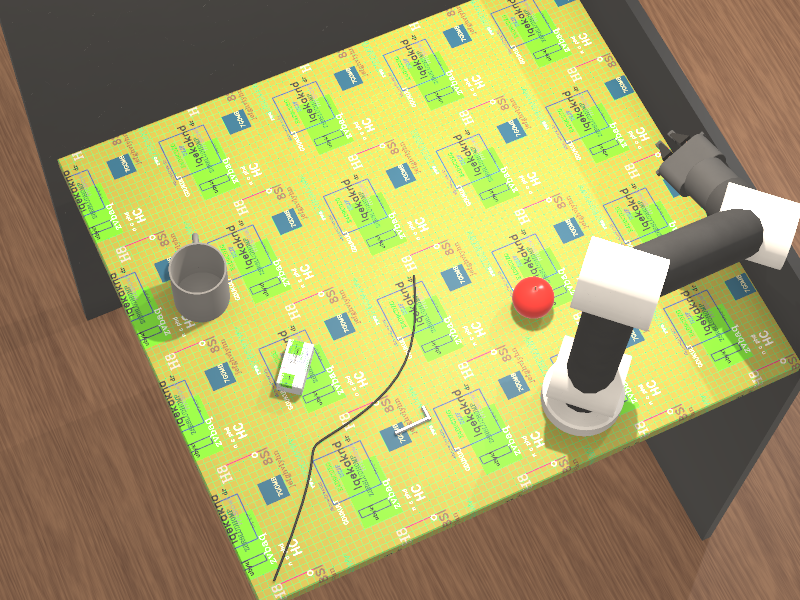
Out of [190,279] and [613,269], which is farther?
[190,279]

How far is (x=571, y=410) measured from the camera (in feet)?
9.52

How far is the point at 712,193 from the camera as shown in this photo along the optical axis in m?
2.70

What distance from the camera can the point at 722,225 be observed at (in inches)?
101.81

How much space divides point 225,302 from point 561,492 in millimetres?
1142

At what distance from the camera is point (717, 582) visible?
377.5 centimetres

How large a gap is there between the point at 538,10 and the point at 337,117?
41.9cm

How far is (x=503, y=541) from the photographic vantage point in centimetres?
379.6

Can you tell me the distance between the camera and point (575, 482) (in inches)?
151.80

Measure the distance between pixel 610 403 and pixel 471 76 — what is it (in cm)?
69.3

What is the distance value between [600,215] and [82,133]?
37.41 inches

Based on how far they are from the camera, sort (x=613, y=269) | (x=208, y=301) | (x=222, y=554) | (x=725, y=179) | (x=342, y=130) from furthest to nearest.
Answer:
(x=222, y=554)
(x=342, y=130)
(x=208, y=301)
(x=725, y=179)
(x=613, y=269)

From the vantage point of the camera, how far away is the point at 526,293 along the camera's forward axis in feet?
9.70

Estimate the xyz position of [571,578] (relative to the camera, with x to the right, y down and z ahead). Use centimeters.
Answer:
(35.1, 57.0, 376.8)

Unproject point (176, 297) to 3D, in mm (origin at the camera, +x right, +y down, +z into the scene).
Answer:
(-356, -4, 2936)

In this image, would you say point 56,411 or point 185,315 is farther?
point 56,411

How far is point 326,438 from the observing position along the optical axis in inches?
114.30
